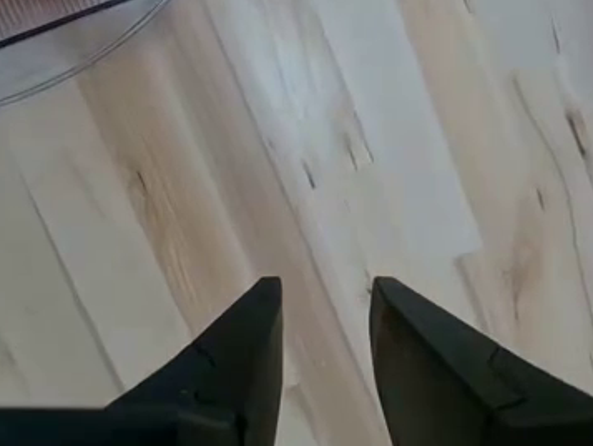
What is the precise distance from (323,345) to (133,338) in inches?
4.24

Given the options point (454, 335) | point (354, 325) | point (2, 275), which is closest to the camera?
point (454, 335)

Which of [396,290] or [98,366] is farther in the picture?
[98,366]

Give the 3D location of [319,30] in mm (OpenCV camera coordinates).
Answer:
(13, -106, 296)

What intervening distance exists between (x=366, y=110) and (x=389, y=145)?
0.079 ft

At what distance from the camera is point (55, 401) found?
0.294 metres

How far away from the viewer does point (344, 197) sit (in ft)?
1.019

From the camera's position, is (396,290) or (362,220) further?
(362,220)

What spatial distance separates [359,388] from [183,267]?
127mm

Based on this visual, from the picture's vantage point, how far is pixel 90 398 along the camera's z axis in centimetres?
29.8

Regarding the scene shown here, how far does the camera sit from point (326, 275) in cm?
31.4

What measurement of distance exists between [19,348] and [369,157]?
219 millimetres

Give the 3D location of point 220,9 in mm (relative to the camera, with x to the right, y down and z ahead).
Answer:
(-41, -114, 285)

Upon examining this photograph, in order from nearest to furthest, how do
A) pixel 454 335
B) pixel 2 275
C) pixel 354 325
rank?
pixel 454 335 → pixel 2 275 → pixel 354 325

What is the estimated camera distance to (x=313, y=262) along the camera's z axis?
0.312 metres

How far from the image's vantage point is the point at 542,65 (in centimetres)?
32.3

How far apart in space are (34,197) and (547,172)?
29.5 cm

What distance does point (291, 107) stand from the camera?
0.979 ft

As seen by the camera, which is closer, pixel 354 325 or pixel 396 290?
pixel 396 290

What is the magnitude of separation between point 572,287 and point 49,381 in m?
0.316

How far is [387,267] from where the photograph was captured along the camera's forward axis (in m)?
0.321

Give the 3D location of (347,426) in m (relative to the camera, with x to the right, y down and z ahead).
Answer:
(0.031, 0.122, 0.328)

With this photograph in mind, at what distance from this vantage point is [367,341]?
0.324 m
